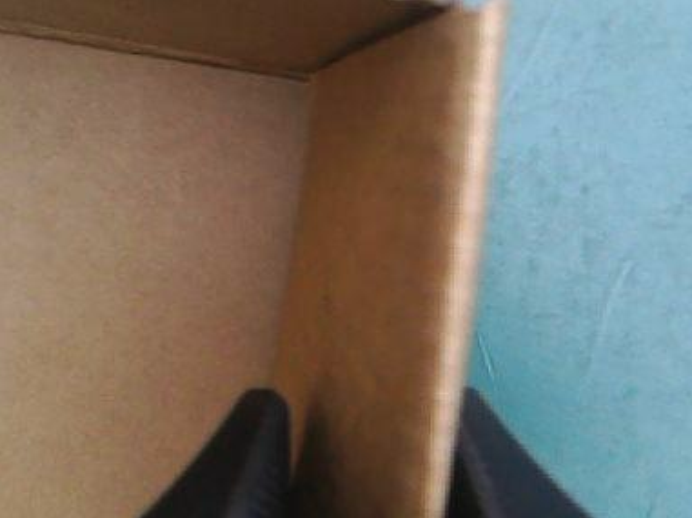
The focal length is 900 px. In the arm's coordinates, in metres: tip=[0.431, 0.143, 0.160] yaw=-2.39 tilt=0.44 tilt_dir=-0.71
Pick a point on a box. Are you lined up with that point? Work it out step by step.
Box: pixel (37, 222)
Where the gripper would land: (367, 390)
Error right in the picture ≈ -0.063 m
Error up in the picture ≈ 0.033 m
Picture right, in the arm's axes = (cos(yaw), sin(yaw)) = (cos(-2.39), sin(-2.39)) = (-0.731, -0.683)
Picture up, in the arm's axes = (-sin(yaw), cos(yaw)) = (0.683, -0.731)
Move = error right · picture right + error up · picture up = -0.063 · (-0.731, -0.683) + 0.033 · (0.683, -0.731) = (0.069, 0.019) m
Target = tip + move = (0.431, 0.143) + (0.069, 0.019) = (0.500, 0.162) m
Length of the move = √(0.069² + 0.019²) = 0.072 m
Lined up (within 0.02 m)? 0.072 ≥ 0.02, so no
